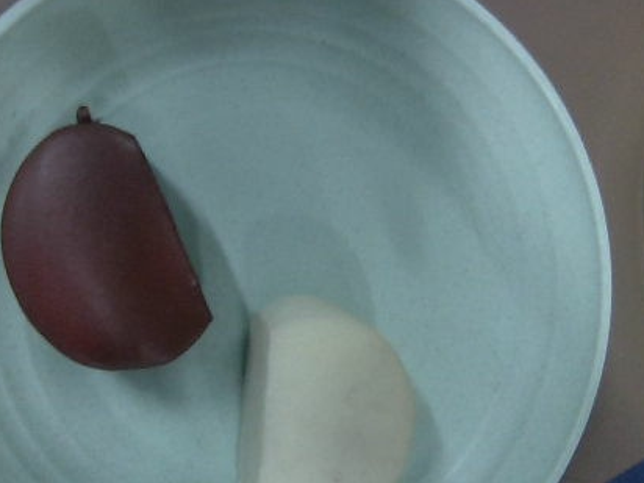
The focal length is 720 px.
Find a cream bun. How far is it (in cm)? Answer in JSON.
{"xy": [324, 424], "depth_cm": 18.3}
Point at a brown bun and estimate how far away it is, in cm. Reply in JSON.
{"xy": [96, 260], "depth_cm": 16.5}
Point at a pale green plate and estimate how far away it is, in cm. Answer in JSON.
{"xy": [416, 121], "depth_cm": 21.8}
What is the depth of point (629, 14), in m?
0.24
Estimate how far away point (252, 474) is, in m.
0.19
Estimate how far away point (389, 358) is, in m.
0.19
